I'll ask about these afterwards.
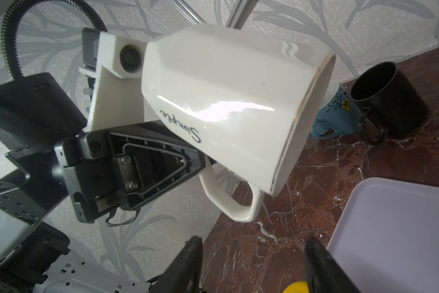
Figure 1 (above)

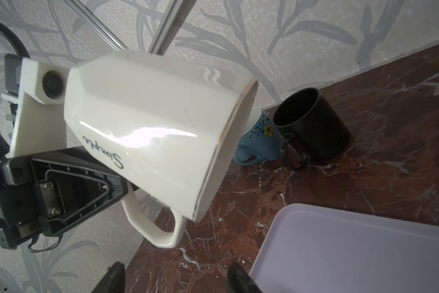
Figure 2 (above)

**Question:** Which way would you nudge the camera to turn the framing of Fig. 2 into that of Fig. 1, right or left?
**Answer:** left

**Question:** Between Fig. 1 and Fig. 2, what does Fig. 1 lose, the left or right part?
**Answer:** right

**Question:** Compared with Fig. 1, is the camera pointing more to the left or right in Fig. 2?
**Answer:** right

